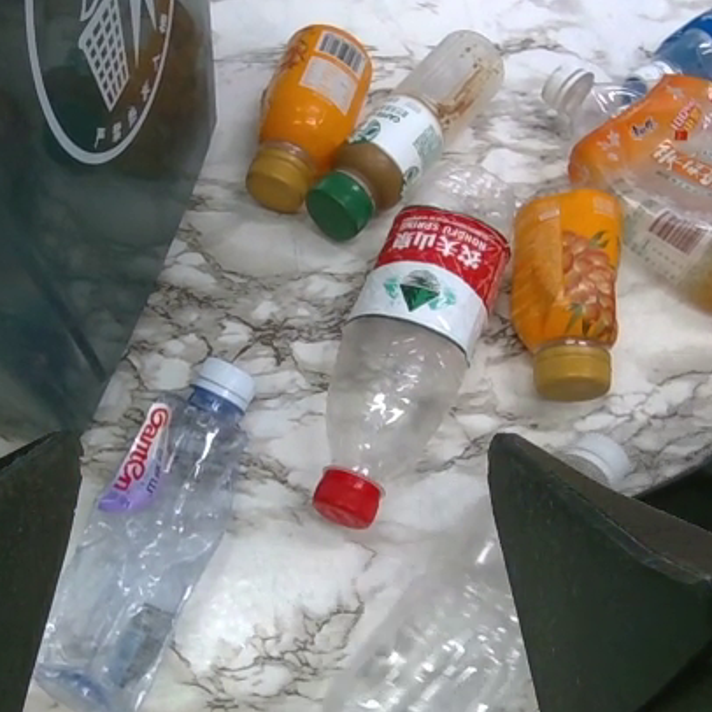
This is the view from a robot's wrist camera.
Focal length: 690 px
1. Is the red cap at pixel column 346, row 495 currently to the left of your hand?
nope
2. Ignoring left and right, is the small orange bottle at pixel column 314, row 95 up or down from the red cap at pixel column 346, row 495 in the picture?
up
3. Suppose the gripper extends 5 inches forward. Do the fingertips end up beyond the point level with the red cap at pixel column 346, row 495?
yep
